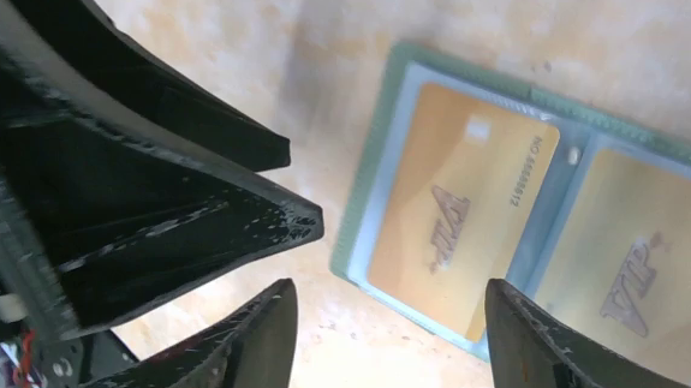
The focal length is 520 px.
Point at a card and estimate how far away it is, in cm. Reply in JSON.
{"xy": [477, 154], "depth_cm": 18.5}
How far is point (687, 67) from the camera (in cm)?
15.6
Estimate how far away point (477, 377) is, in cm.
21.3
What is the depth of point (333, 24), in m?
0.221
